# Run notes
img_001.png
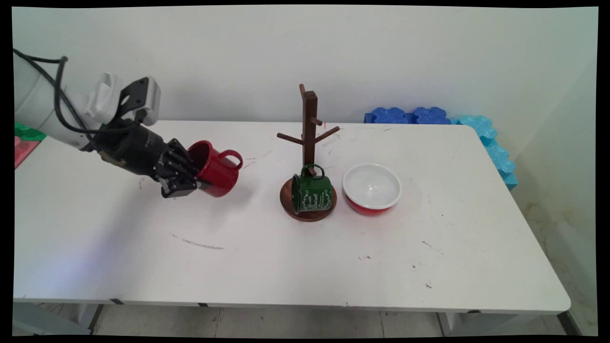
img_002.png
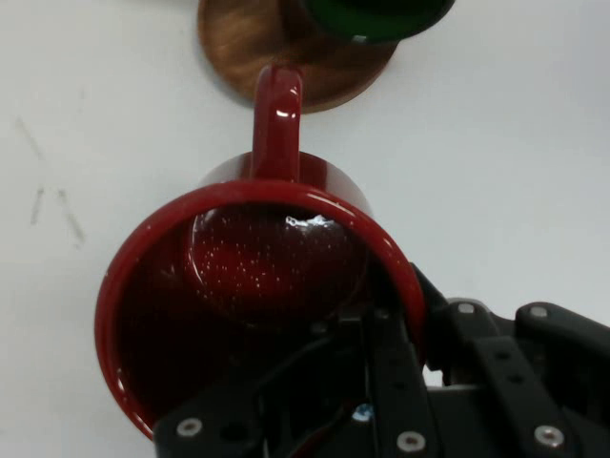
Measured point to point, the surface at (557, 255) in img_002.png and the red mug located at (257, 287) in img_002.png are 0.24 metres apart.
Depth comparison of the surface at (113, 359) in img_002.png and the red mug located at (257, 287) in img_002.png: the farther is the red mug located at (257, 287) in img_002.png.
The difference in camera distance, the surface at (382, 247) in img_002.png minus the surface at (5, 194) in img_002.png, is -0.23 metres.
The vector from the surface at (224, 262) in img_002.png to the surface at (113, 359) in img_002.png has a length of 0.06 metres.
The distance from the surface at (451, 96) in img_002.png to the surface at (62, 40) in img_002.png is 0.28 metres.
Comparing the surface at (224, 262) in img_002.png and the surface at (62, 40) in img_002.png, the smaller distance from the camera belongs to the surface at (224, 262) in img_002.png.
